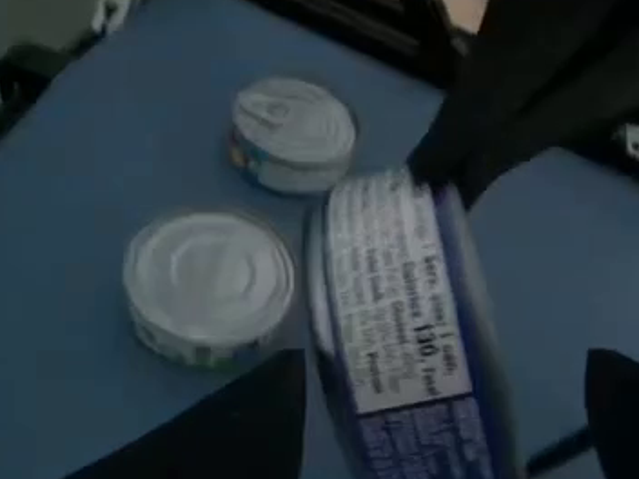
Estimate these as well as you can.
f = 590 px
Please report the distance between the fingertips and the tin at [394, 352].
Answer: 10 mm
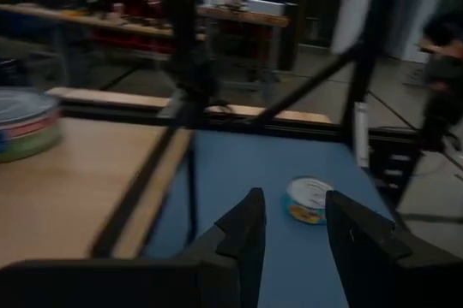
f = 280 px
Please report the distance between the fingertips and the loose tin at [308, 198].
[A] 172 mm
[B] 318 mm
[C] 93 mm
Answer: [B]
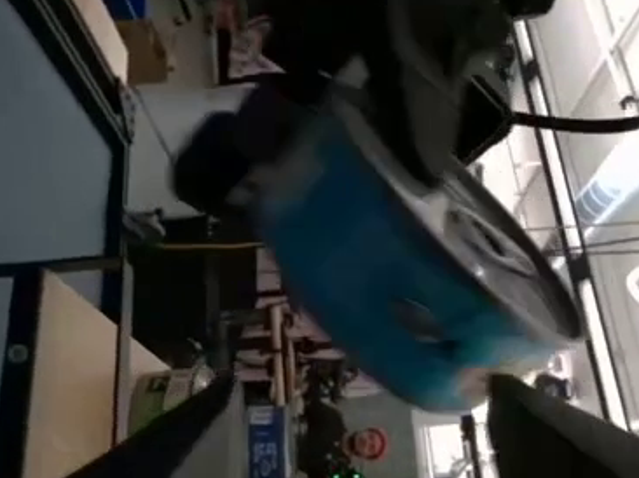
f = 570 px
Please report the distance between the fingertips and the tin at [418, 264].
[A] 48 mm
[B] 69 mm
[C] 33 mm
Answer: [C]
